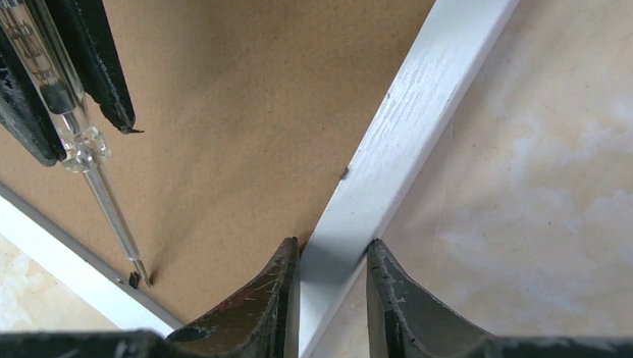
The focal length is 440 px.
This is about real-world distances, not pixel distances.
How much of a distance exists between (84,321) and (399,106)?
200 mm

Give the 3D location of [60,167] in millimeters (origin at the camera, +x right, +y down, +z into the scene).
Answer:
(-107, -5, 193)

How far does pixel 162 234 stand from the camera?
0.577 ft

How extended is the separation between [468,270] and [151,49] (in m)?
0.139

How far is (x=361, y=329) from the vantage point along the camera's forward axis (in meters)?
0.171

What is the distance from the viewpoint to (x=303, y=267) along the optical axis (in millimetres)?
148

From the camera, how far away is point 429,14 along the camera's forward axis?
0.394 feet

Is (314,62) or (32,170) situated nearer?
(314,62)

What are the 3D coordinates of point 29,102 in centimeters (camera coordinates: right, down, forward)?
(-6.6, -1.7, 10.6)

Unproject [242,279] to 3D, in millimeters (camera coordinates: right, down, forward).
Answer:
(-27, 37, 164)

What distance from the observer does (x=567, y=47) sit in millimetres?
130

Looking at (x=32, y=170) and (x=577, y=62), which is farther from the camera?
(x=32, y=170)

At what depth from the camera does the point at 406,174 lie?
13.0 cm

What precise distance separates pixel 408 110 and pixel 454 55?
0.019 metres

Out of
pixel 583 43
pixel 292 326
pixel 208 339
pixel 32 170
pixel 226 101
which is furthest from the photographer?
pixel 32 170

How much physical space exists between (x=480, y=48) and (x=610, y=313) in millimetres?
96

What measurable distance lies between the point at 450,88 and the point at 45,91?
0.335 feet

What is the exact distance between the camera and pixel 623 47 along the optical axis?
0.124 metres

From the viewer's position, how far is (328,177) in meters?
0.144

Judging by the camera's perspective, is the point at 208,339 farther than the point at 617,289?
No

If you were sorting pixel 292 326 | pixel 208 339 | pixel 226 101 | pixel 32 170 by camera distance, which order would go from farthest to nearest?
1. pixel 32 170
2. pixel 226 101
3. pixel 292 326
4. pixel 208 339

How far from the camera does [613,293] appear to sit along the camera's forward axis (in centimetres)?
13.4

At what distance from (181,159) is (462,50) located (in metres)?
0.105
